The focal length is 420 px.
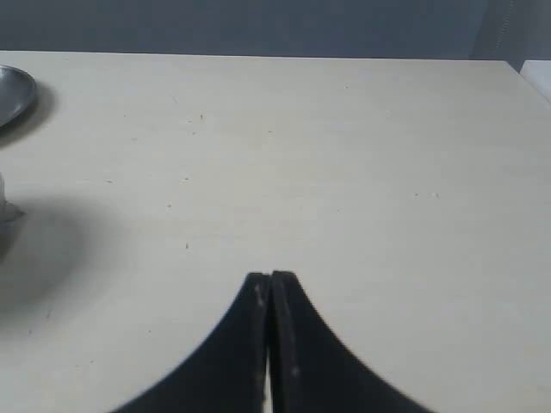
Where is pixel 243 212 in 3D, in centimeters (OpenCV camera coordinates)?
(-2.8, 2.1, 37.7)

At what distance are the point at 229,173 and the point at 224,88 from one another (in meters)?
0.181

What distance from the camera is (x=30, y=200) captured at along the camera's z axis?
380 mm

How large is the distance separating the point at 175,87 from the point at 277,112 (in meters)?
0.144

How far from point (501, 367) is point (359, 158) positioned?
0.761 feet

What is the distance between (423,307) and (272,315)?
0.248 meters

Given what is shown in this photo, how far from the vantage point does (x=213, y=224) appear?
0.364 metres

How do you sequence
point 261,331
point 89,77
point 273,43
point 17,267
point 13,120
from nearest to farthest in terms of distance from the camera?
point 261,331 → point 17,267 → point 13,120 → point 89,77 → point 273,43

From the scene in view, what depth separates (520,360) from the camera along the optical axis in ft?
0.922

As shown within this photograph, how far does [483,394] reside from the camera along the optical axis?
0.263 meters

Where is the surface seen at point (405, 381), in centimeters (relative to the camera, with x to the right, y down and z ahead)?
(8.1, 12.0, 26.7)

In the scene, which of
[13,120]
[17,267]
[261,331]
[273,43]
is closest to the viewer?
[261,331]

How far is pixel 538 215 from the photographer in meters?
0.388

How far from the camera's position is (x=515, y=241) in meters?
0.362

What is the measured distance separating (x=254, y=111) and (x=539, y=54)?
69.0cm

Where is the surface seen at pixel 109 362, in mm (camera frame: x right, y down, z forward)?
(-103, 109, 269)

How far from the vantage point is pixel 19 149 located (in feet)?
1.443

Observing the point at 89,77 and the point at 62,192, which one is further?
the point at 89,77

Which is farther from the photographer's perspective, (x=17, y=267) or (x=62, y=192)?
(x=62, y=192)

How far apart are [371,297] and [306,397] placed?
0.868 ft

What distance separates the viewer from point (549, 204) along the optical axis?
1.312ft

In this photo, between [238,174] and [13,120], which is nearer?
[238,174]

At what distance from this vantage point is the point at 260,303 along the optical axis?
9.6 cm
